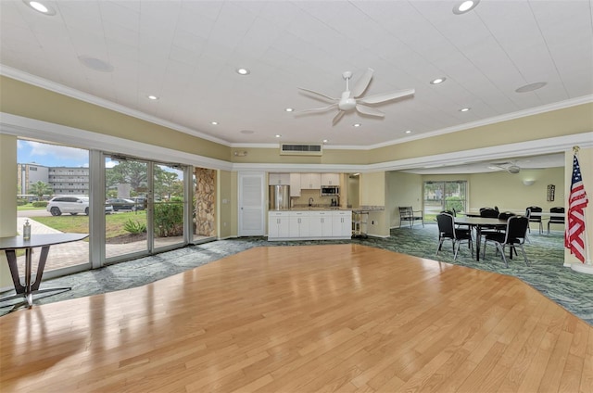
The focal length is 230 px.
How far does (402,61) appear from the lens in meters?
3.01

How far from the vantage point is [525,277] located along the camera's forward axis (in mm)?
3783

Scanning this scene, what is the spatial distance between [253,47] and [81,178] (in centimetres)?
398

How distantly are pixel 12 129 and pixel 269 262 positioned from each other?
4.32 metres

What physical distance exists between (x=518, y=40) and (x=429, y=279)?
10.5 ft

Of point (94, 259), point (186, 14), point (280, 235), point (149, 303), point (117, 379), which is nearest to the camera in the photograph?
point (117, 379)

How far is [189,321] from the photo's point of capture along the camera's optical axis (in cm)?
229

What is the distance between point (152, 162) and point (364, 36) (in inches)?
202

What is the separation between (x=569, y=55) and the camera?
288 centimetres

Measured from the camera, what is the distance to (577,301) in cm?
285

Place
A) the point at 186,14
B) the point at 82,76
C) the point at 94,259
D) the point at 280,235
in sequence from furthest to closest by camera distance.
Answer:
the point at 280,235 → the point at 94,259 → the point at 82,76 → the point at 186,14

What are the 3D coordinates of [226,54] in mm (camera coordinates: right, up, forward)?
(-892, 1813, 2875)

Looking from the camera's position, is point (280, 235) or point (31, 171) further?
point (280, 235)

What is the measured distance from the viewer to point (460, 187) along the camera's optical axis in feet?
37.3

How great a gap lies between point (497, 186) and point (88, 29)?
14.1m

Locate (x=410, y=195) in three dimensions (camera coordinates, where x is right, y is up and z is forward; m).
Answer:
(5.43, 0.07, 10.70)

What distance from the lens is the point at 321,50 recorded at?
2773 mm

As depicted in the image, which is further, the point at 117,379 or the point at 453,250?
the point at 453,250

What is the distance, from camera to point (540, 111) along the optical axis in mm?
4477

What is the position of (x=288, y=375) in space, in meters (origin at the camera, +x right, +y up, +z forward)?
(-0.06, -1.26, 1.58)

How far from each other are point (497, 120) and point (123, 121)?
315 inches

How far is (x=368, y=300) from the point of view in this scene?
2713 millimetres

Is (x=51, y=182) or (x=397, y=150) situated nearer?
(x=51, y=182)
